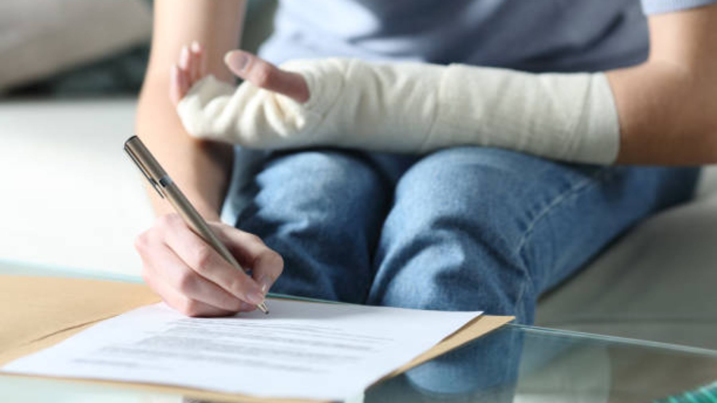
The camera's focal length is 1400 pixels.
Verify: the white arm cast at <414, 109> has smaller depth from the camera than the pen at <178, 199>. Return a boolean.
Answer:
False
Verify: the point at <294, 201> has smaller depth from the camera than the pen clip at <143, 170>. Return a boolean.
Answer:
False
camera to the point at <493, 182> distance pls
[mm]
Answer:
It's about 948 millimeters away.
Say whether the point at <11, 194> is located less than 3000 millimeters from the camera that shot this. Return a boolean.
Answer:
True
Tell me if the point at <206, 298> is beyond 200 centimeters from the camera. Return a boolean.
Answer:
False
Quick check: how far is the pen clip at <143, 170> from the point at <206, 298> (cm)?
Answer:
It comes to 8.2 centimeters.
